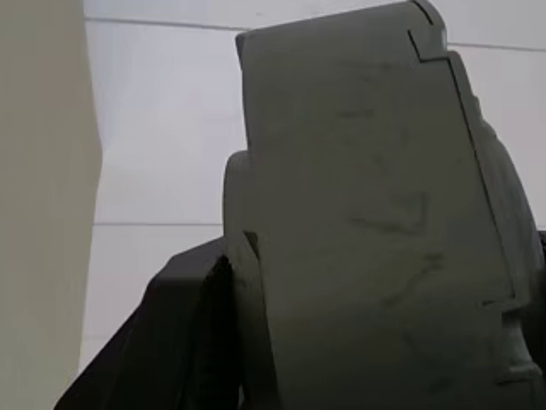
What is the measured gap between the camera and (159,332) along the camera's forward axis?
7.4cm

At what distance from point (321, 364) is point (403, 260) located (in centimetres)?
1.6

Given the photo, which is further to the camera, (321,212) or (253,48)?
(253,48)

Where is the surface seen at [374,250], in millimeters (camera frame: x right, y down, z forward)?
(12, 5, 80)

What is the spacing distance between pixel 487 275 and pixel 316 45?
4.5 cm

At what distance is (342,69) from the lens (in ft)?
0.32

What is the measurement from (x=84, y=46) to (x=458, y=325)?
720 mm

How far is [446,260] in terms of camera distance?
7.8cm

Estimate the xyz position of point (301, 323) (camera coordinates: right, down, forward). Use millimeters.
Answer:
(3, 14, 78)

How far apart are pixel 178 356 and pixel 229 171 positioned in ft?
0.11

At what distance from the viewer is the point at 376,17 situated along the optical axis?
10.2 centimetres

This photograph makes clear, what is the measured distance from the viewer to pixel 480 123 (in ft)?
0.29

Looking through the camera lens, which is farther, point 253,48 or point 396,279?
point 253,48

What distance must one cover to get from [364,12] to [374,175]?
0.03m

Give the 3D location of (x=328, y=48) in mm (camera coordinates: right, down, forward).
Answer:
(8, -24, 100)

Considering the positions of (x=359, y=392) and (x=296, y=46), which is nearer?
(x=359, y=392)

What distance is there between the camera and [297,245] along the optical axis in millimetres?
82

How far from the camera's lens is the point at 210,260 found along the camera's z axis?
8.9 centimetres

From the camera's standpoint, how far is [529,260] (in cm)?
7.9

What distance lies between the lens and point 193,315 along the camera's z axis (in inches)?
3.01

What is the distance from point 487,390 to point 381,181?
0.03 m
